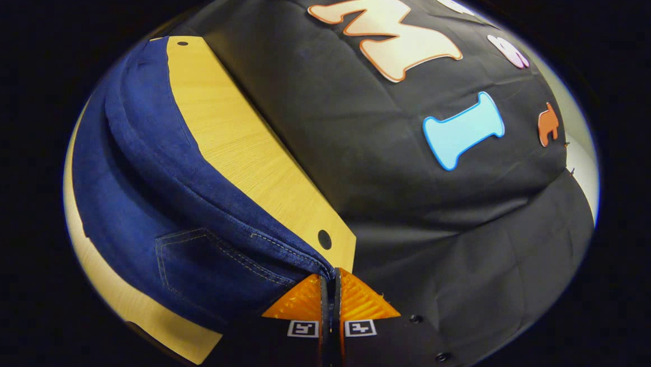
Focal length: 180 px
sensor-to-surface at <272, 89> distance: 41 centimeters
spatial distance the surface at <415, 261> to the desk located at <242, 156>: 71 centimeters
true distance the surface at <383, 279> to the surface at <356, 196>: 42 centimeters
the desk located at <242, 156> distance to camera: 35 centimeters
